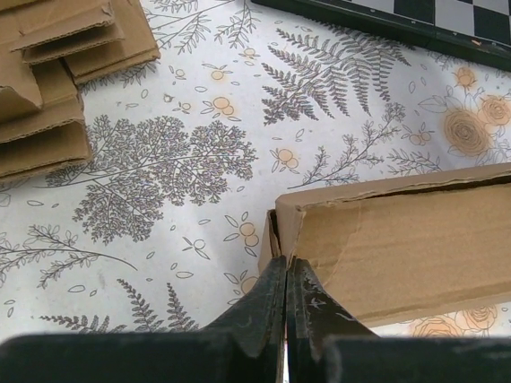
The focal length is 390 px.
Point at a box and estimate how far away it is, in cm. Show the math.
Location: (431, 244)
Edges: (463, 170), (480, 305)
Span in the image = √((480 - 463)² + (305 - 170)²) = 136 px
True span ≈ 5.9 cm
Depth = focal length × true span / span in the image = 390 × 5.9 / 136 = 16.9 cm
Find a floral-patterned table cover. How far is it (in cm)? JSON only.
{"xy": [283, 103], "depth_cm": 28.6}
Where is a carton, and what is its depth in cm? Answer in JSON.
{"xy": [28, 147], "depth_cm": 20.5}
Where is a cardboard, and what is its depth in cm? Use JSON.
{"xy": [133, 51], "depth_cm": 24.6}
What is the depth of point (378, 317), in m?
0.155
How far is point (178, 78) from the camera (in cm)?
27.5
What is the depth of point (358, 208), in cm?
16.6
